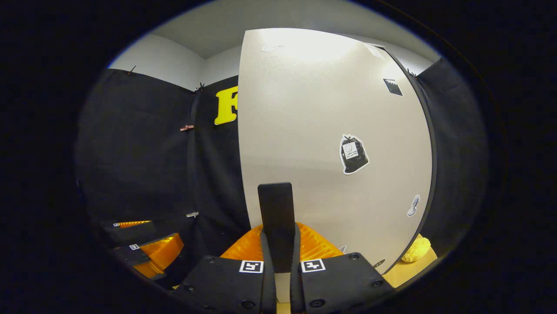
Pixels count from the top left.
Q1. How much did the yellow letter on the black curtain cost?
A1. Can't tell from the photo.

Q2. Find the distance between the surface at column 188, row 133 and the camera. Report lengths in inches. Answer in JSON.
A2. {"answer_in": 30.1}

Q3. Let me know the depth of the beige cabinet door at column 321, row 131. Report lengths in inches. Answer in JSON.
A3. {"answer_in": 5.9}

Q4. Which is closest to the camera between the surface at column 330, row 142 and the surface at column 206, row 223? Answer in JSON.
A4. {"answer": "surface at column 330, row 142"}

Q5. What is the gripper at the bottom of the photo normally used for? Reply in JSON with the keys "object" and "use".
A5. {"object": "gripper", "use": "grasping and holding things"}

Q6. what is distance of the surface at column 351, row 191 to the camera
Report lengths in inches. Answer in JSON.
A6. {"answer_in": 5.8}

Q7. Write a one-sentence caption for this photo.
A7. A gripper in front of a large pale panel with stickers on it, with black curtains and a yellow letter behind.

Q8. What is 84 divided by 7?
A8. It's 12.

